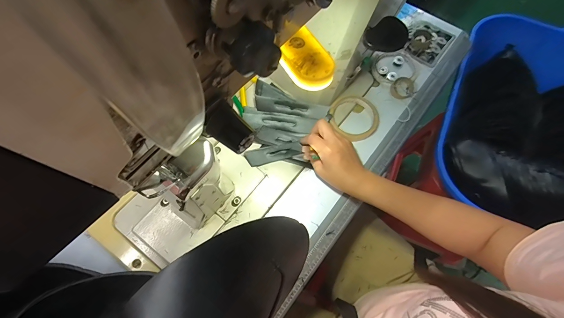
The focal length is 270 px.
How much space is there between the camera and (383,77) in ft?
1.78

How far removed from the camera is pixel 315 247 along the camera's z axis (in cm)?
43.9

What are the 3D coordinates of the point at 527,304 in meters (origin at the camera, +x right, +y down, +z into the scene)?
(0.207, 0.122, 0.224)

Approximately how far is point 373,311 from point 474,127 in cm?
48.4

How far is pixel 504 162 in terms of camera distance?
0.56 metres

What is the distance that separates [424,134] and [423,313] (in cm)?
72.3

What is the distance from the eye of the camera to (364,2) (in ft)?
0.94

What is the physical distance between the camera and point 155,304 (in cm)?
23.5

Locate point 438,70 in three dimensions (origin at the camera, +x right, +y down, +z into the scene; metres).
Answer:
(0.325, -0.182, 0.558)

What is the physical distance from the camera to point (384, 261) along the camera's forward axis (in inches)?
21.02

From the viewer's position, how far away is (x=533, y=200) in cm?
53.4

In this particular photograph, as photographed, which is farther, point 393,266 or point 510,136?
point 510,136

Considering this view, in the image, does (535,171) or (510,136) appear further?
(510,136)

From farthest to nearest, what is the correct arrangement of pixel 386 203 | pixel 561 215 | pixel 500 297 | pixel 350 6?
1. pixel 561 215
2. pixel 386 203
3. pixel 350 6
4. pixel 500 297

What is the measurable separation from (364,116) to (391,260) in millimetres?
286

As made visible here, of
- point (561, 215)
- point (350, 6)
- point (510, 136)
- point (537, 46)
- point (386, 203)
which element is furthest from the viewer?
point (537, 46)

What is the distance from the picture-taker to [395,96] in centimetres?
52.9

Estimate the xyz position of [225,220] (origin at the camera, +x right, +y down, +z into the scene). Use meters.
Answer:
(-0.089, 0.097, 0.436)

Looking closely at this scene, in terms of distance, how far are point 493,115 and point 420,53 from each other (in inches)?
10.06

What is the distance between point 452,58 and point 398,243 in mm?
406

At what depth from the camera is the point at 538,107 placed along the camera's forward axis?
0.66 m

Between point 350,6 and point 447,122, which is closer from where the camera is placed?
point 350,6

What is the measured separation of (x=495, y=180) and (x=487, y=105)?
0.700ft
